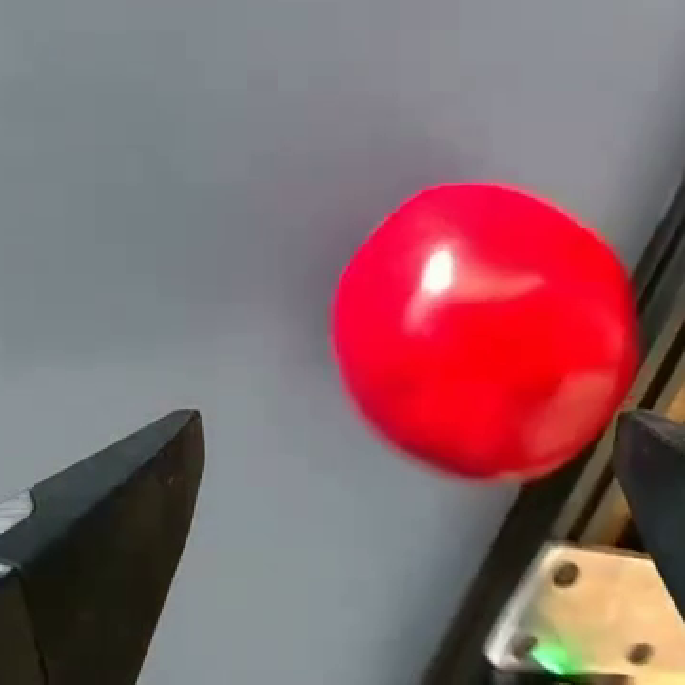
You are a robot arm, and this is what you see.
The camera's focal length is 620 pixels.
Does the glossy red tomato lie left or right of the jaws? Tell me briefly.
Right for the glossy red tomato.
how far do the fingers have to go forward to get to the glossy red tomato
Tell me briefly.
2.7 cm along the approach axis.
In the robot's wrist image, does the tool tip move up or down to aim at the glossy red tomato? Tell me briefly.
Up, in the image.
